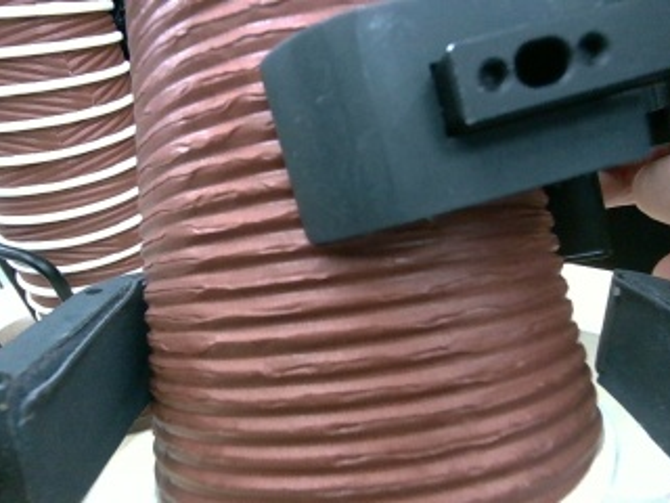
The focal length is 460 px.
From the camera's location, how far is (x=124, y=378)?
0.260 feet

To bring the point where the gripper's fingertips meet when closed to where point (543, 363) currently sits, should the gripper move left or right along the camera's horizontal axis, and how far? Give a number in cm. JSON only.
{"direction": "right", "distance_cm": 2.3}

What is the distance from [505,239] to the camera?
74 millimetres

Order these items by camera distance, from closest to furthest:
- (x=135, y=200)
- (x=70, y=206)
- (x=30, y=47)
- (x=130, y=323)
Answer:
(x=130, y=323)
(x=30, y=47)
(x=70, y=206)
(x=135, y=200)

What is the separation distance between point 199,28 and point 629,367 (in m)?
0.10

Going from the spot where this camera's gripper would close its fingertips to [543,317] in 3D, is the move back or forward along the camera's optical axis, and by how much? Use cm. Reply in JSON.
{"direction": "back", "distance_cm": 3.7}

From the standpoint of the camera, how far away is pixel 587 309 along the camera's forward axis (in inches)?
13.34

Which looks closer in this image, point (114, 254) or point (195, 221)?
point (195, 221)

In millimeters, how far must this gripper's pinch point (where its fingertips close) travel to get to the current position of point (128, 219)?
170

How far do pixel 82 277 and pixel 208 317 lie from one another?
19.7cm

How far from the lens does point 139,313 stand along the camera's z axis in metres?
0.08

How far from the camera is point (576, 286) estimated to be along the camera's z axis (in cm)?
36.5

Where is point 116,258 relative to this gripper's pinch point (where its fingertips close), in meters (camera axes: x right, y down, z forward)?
(-0.123, -0.004, 0.120)

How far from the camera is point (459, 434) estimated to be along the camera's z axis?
0.07m

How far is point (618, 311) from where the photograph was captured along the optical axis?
0.274 feet

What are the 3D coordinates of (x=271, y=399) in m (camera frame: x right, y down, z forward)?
(-0.008, 0.019, 0.059)

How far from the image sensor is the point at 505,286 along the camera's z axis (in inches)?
2.89

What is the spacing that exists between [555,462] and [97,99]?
22.2cm

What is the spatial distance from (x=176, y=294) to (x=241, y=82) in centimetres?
3.5

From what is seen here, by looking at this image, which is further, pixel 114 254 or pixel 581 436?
pixel 114 254

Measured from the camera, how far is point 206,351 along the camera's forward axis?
0.07 m

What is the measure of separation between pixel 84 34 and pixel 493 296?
20.9 centimetres

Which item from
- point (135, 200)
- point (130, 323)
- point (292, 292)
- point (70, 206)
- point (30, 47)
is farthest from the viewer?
point (135, 200)

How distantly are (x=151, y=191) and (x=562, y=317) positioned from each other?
7.3 cm

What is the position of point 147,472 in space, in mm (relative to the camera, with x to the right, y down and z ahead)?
(-105, 124, 254)

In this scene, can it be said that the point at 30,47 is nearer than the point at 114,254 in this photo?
Yes

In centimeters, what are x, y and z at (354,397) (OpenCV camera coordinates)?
(0.3, 2.1, 6.6)
